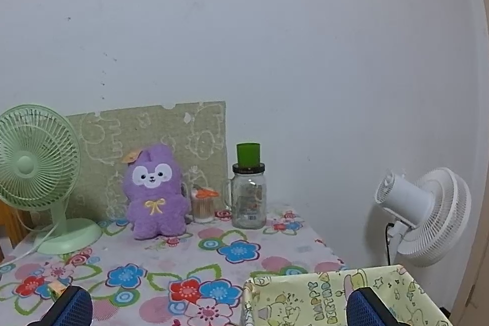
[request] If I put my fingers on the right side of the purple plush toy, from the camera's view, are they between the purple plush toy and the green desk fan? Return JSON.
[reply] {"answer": "no"}
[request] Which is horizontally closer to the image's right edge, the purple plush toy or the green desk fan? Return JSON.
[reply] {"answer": "the purple plush toy"}
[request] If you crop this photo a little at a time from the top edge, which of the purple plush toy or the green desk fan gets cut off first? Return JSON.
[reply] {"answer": "the green desk fan"}
